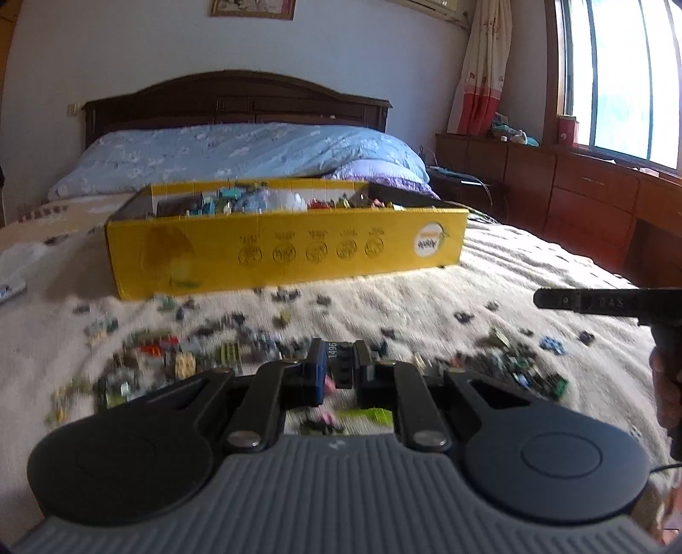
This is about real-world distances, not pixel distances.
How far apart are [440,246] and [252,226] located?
287 millimetres

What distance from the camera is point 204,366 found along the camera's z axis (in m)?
0.223

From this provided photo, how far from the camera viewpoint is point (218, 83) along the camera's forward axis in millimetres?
1670

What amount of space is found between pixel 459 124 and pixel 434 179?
2.885 feet

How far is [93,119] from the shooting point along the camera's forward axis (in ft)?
4.761

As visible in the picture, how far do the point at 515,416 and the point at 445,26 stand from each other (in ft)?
9.591

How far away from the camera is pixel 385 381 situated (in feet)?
0.328

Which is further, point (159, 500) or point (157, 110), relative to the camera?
point (157, 110)

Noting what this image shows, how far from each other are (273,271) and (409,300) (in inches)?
6.50

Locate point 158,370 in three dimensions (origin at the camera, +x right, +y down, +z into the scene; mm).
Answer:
(-143, 80, 215)

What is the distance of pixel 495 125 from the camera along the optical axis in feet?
6.427

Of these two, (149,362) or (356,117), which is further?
(356,117)

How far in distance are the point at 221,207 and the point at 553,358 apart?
1.340 ft

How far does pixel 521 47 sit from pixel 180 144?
247.1cm

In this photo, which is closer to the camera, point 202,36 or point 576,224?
point 576,224

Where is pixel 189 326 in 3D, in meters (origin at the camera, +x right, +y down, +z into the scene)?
(-0.140, 0.053, 0.274)

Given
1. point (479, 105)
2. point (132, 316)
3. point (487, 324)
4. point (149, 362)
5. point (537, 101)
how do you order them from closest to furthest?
point (149, 362)
point (132, 316)
point (487, 324)
point (537, 101)
point (479, 105)

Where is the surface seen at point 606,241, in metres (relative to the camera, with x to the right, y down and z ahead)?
(1.278, -0.138, 1.108)

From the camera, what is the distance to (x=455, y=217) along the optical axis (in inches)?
18.35

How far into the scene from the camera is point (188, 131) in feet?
5.083

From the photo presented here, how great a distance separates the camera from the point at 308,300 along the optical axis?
350mm

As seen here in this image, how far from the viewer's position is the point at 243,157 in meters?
1.375

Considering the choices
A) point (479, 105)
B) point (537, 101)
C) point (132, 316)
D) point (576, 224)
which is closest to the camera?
point (132, 316)
